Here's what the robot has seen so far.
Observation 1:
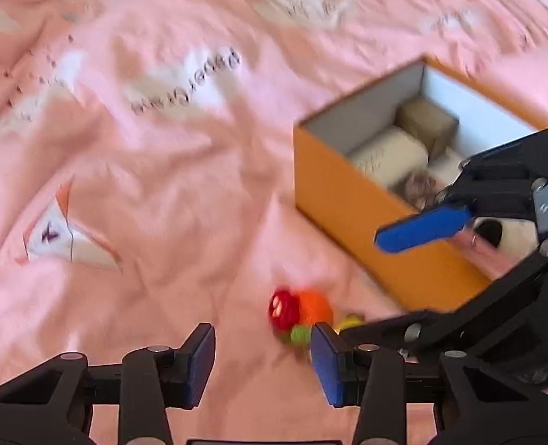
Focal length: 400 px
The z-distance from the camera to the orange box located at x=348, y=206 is 33.5 cm.
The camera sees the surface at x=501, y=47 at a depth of 54.6 cm.
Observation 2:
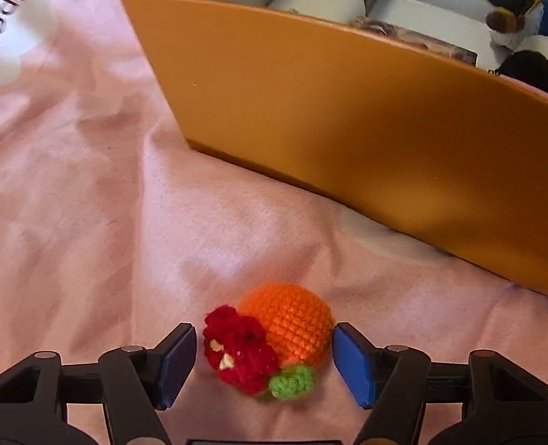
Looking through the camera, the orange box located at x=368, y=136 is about 15.1 cm away.
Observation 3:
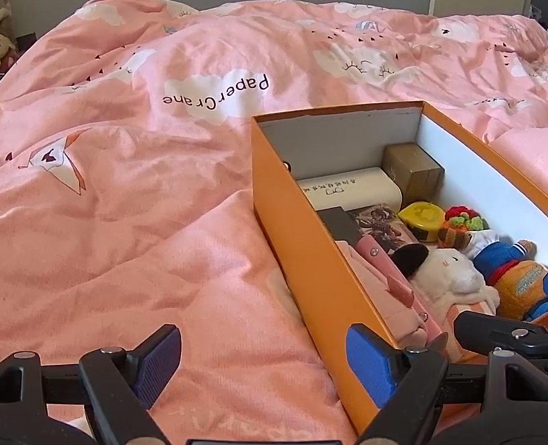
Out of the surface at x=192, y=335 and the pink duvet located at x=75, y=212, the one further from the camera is the pink duvet located at x=75, y=212.
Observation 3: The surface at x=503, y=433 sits 5.6 cm from the camera.
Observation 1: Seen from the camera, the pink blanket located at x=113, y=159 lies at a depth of 40.6 cm.
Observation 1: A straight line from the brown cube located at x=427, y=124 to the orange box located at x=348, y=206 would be 16.9 cm long.
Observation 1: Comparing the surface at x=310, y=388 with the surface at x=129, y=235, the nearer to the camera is the surface at x=310, y=388.
